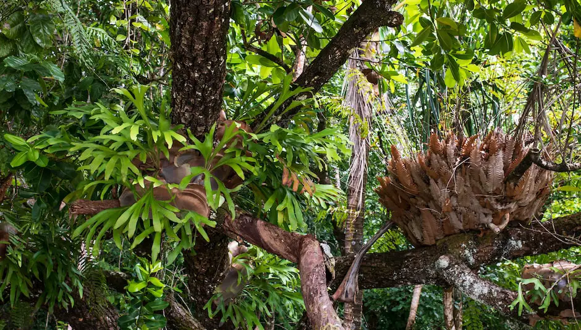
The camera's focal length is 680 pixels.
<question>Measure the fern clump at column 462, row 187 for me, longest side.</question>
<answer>It comes to about 3.0 feet.</answer>
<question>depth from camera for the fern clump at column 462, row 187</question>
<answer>Around 11.5 feet.</answer>
